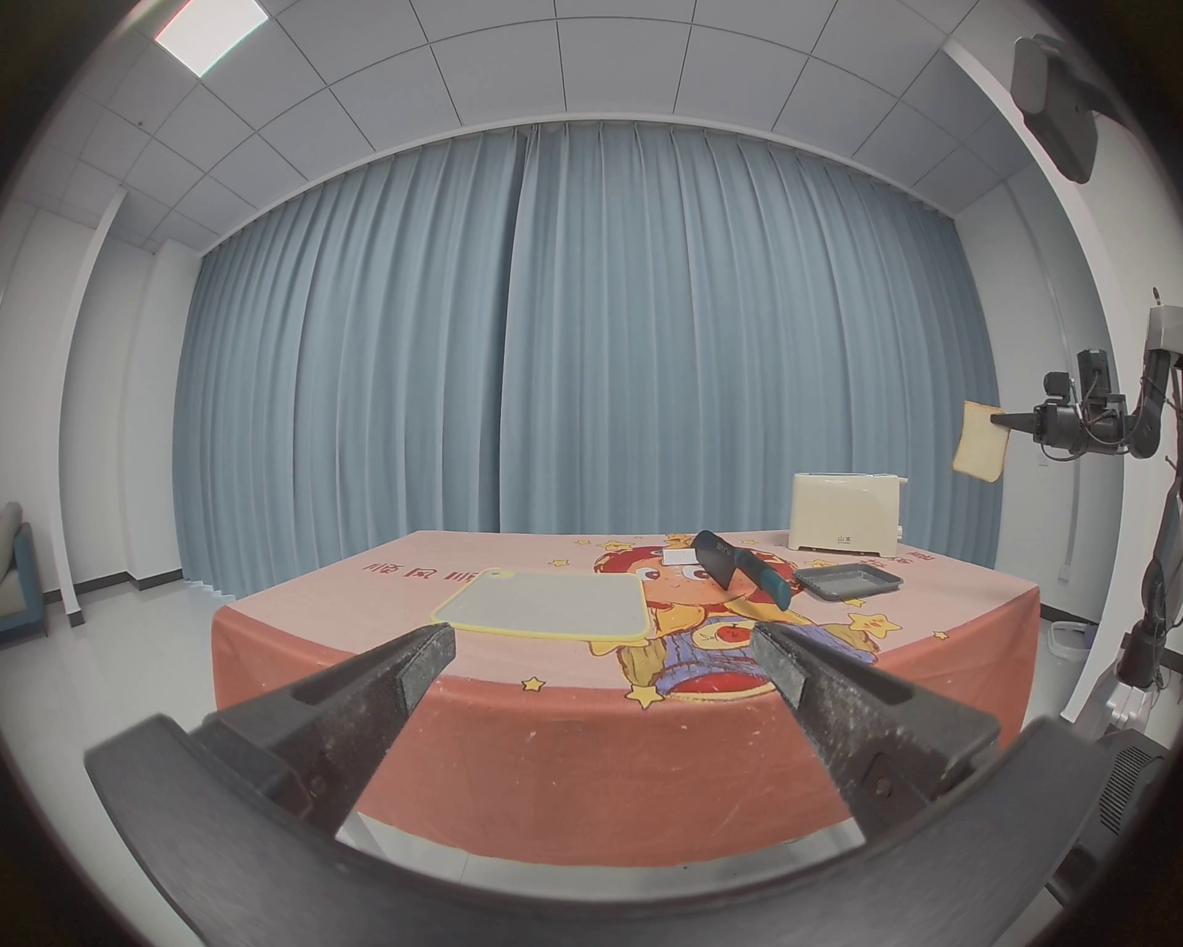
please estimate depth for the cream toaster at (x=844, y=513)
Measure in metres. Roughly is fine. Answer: 0.53
